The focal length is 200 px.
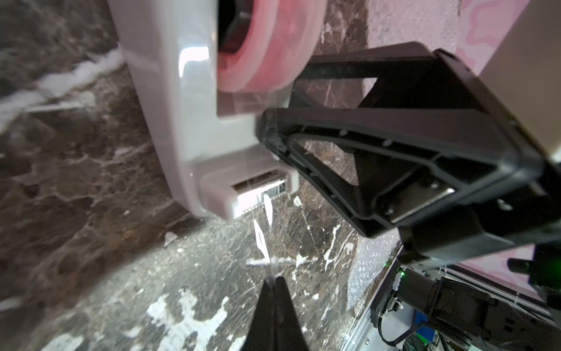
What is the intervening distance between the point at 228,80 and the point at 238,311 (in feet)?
0.47

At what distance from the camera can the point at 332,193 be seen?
9.7 cm

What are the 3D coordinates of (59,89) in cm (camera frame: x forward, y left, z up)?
(6.6, 7.2, 2.7)

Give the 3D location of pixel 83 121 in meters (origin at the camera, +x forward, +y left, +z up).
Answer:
(0.071, 0.069, 0.018)

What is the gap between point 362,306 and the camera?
0.33m

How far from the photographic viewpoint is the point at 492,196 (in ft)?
0.23

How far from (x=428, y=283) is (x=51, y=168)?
1.712 feet

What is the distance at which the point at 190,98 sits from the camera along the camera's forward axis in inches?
2.40

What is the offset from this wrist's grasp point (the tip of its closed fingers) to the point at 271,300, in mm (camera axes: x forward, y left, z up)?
(-19, 1, 5)

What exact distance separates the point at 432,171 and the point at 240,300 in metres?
0.14

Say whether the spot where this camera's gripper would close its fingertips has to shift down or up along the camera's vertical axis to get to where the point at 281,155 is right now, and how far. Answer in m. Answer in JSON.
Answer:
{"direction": "up", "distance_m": 0.059}

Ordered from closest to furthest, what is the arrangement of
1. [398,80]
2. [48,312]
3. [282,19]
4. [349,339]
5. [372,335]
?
[282,19] → [48,312] → [398,80] → [349,339] → [372,335]

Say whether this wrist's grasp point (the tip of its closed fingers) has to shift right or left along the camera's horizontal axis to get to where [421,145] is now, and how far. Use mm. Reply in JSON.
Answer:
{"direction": "right", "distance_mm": 48}

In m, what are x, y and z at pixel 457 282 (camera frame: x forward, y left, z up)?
(0.347, -0.325, -0.178)

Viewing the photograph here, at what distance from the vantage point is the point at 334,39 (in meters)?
0.15

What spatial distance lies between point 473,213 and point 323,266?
0.16 metres

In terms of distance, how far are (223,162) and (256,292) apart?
114 mm

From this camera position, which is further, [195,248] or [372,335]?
[372,335]

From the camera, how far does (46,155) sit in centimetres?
6.7

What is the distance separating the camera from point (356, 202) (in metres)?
0.10

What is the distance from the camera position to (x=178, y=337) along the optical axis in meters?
0.12

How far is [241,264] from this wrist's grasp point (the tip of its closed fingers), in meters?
0.05

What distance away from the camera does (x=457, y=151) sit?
0.199ft

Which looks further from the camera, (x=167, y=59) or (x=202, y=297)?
(x=202, y=297)

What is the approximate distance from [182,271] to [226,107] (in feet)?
0.28

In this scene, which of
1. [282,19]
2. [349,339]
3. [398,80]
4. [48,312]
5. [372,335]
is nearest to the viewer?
[282,19]

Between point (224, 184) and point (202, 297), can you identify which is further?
point (202, 297)
